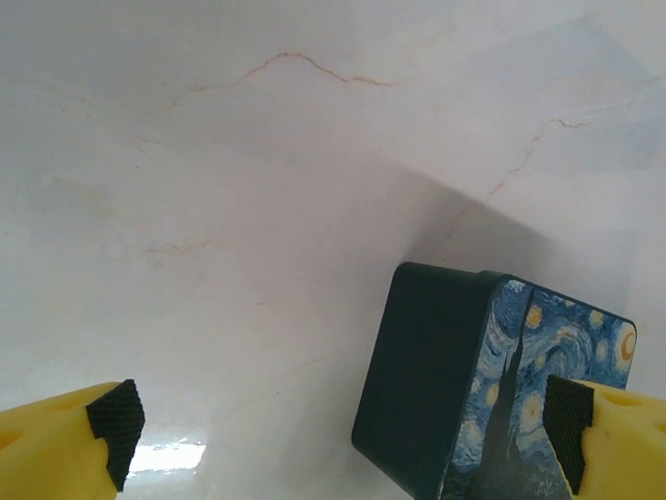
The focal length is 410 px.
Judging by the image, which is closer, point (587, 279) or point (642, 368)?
point (587, 279)

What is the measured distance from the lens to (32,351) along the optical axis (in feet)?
0.54

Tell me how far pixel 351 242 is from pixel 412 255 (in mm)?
50

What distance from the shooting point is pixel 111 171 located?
0.569 feet

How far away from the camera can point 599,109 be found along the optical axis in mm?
377

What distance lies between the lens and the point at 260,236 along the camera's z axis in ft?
0.69

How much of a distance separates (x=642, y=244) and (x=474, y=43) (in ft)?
1.07

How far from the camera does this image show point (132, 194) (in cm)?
17.8

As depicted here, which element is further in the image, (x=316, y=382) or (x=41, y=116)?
(x=316, y=382)

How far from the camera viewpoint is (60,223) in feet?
0.54

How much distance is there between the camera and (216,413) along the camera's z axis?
0.21 meters

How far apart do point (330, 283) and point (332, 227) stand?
32mm

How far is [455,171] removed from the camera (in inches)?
11.09

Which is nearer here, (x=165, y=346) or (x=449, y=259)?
(x=165, y=346)

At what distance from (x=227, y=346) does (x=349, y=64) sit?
167mm

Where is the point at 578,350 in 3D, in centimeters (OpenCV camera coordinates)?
(14.8, 6.2, 24.6)

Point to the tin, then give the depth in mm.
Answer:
(500, 406), 209 mm

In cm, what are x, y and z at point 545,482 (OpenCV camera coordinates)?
(12.5, 13.9, 23.9)
